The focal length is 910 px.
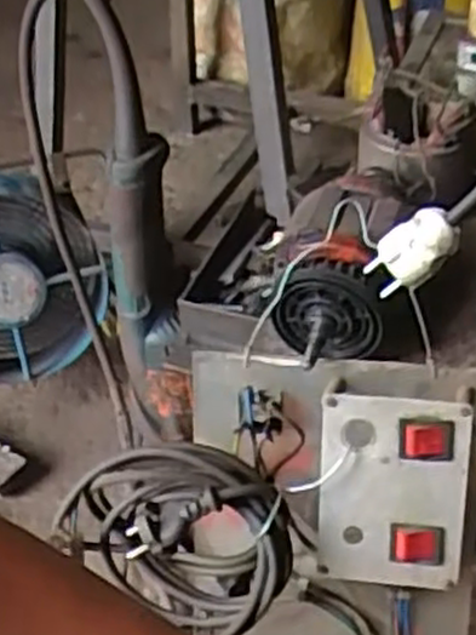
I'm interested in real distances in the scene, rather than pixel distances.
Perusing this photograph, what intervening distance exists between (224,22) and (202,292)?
72.9cm

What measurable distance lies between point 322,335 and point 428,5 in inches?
30.73

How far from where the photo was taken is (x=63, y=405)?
3.341 feet

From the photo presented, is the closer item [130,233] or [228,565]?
[228,565]

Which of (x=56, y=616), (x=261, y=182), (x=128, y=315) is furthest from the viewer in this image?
(x=261, y=182)

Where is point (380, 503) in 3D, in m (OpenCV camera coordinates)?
(0.088, 0.115, 0.552)

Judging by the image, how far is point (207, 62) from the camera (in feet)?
4.577

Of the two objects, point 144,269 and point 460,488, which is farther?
point 144,269

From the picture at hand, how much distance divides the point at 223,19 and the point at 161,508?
955 mm

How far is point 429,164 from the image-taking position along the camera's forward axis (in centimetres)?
67.0

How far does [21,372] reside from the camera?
3.171 ft

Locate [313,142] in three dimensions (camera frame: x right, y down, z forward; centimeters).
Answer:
(11.3, -26.1, 137.4)

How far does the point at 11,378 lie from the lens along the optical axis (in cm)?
96.5

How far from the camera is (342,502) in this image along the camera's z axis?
0.555 meters

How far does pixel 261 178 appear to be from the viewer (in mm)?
1183

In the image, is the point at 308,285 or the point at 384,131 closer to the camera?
the point at 308,285

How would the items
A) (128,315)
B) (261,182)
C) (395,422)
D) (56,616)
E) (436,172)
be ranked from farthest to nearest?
(261,182) → (128,315) → (436,172) → (395,422) → (56,616)

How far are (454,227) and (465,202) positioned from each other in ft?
0.049

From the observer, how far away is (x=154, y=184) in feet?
2.404

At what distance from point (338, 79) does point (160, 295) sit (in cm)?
73.1

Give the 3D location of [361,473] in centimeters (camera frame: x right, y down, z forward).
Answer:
(7.6, 9.5, 54.9)

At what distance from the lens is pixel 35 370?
38.13 inches

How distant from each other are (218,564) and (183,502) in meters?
0.068
